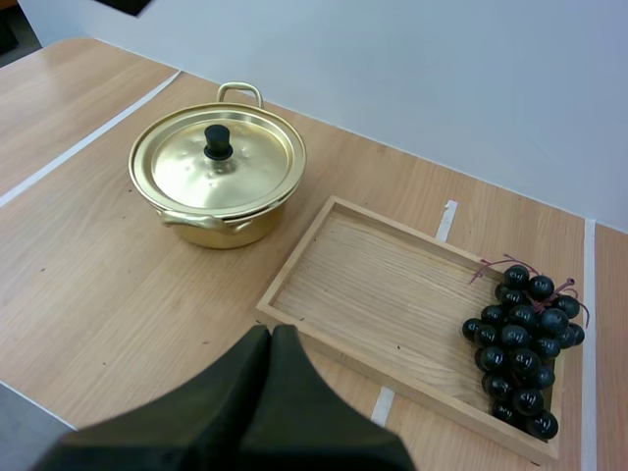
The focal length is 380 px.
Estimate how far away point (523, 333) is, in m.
0.30
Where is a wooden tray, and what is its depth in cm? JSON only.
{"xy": [376, 293], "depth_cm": 37.4}
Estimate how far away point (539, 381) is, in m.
0.28
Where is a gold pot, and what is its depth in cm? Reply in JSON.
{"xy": [219, 166], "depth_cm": 36.5}
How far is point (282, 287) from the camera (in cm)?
36.3
